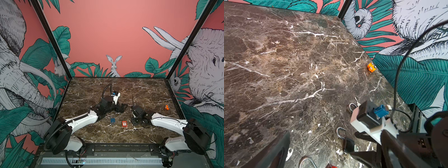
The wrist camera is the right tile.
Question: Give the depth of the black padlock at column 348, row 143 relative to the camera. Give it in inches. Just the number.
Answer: 10.1

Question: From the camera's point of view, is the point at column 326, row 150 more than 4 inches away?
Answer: yes

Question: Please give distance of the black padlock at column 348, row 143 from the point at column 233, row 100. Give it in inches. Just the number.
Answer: 11.0

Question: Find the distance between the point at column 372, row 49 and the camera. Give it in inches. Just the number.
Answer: 24.7

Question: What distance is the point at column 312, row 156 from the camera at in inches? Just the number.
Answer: 8.5

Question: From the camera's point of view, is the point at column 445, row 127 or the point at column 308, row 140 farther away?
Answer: point at column 308, row 140

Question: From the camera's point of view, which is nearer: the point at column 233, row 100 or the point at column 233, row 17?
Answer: point at column 233, row 100

